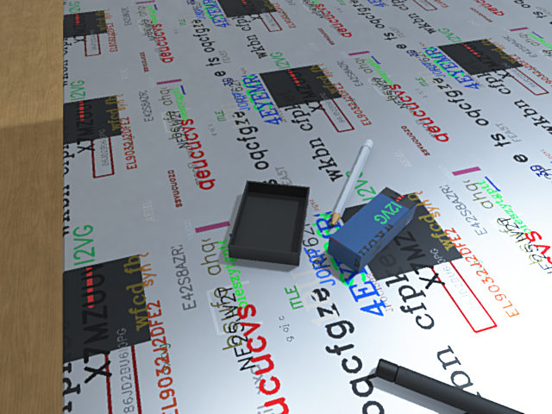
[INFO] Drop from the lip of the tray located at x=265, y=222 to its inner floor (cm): 1.2cm
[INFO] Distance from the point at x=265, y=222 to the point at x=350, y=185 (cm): 8.4cm
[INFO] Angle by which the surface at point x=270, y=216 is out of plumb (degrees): 90°
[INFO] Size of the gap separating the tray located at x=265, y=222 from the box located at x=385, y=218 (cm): 2.0cm
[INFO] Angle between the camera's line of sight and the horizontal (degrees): 45°
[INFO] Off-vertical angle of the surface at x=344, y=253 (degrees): 1°
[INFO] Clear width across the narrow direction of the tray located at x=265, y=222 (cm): 5.2cm
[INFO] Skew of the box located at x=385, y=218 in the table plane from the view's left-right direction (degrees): 47°
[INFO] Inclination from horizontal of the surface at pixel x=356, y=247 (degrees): 1°
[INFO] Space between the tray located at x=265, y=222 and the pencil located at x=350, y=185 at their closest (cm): 2.1cm
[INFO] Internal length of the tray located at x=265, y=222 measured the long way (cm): 7.3cm
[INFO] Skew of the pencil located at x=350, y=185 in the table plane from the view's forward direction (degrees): 22°
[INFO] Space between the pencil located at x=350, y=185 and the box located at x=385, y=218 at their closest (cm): 1.2cm
